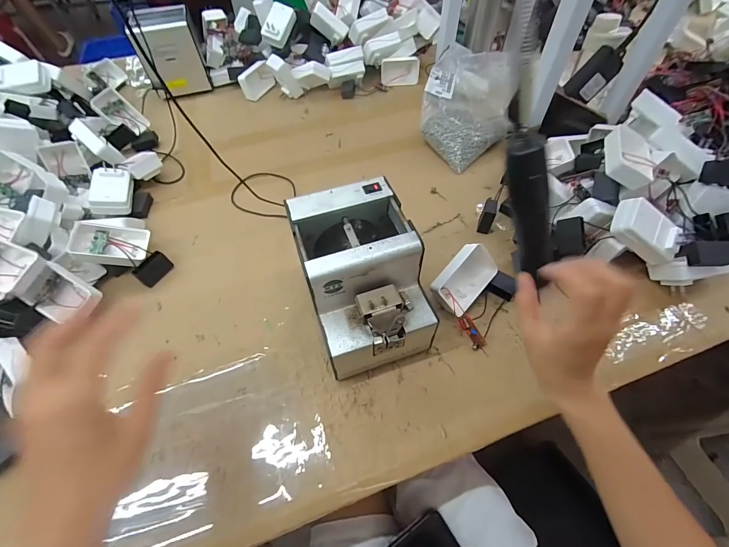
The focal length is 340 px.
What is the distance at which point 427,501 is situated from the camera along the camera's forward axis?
48.2 centimetres

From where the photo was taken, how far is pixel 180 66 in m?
0.782

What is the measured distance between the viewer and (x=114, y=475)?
22.0cm

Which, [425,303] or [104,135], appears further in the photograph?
[104,135]

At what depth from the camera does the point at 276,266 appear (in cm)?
50.8

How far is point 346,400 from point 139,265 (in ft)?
1.156

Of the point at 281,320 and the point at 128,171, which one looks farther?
the point at 128,171

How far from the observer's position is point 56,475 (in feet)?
0.649

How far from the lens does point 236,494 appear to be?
346mm

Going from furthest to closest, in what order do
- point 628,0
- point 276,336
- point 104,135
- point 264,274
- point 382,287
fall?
point 628,0
point 104,135
point 264,274
point 276,336
point 382,287

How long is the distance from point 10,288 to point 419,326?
0.481 m

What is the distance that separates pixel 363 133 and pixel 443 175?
205 mm

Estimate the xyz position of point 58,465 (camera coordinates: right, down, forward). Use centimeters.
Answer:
(-18.2, 11.4, 20.0)

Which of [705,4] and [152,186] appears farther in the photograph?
[705,4]

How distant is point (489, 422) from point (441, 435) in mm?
55

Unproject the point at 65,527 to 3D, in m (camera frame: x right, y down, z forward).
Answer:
(-0.172, 0.146, 0.194)

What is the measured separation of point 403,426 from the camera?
37.7 centimetres

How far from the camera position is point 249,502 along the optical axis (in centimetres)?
34.1

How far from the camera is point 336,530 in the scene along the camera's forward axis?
47.1 cm

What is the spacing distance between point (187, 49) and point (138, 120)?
8.06 inches

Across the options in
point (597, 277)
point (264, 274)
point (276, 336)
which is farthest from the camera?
point (264, 274)

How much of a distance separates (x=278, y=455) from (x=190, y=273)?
0.299 metres

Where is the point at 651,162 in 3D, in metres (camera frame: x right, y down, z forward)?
(0.397, -0.153, 0.465)
